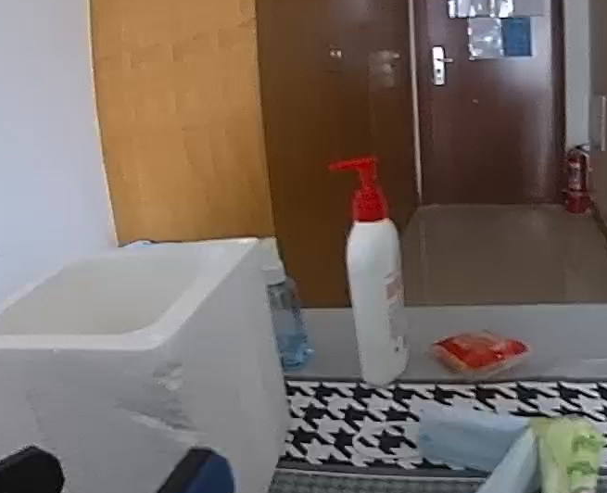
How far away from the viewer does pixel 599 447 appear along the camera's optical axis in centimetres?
29.2

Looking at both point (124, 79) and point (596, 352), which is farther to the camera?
point (124, 79)

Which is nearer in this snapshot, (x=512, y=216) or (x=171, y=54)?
(x=171, y=54)

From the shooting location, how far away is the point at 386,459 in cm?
39.8

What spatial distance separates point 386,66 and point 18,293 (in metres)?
2.893

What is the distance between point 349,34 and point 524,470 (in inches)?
88.77

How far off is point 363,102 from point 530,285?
115.8cm

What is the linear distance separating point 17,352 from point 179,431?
10.5 cm

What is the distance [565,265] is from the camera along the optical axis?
2.627 m

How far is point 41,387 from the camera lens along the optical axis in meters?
0.291

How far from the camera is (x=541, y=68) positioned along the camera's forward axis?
11.352 ft

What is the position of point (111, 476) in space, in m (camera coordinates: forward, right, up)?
(0.303, -0.120, -0.128)

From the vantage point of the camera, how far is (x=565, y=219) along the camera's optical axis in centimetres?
331.0

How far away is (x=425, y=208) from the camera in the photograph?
389.1 centimetres

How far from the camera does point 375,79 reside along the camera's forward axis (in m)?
2.765

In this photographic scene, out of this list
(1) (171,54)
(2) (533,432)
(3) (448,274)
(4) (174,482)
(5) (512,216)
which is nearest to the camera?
(4) (174,482)

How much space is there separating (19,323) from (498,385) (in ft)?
1.289

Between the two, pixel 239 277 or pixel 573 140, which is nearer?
pixel 239 277

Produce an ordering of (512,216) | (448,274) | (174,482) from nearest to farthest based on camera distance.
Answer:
(174,482)
(448,274)
(512,216)

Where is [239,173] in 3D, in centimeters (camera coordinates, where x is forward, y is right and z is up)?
(162.8, -18.9, 20.7)

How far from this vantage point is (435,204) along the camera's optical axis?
398.3 centimetres

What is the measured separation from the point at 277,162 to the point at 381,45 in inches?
60.00

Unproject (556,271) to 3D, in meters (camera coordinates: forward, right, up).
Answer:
(2.588, 1.233, -0.113)
